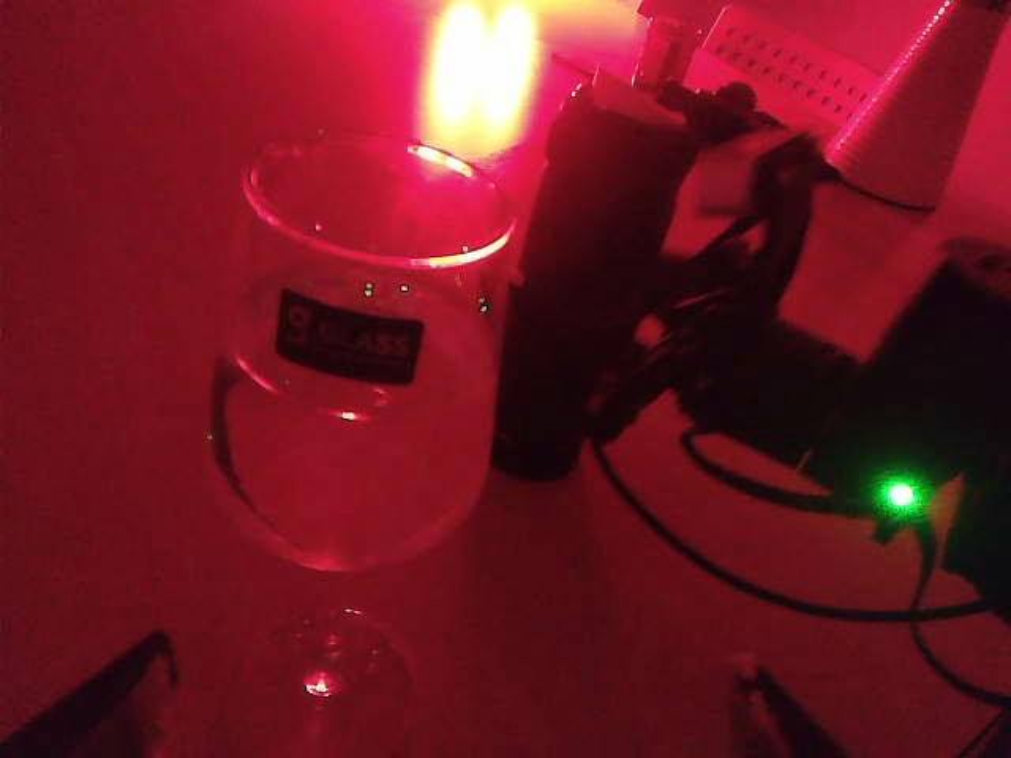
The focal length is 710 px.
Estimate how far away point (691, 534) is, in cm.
40.3
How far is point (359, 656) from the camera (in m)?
0.312
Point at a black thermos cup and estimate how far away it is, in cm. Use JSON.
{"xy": [616, 169], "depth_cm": 30.4}
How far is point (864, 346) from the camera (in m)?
0.607
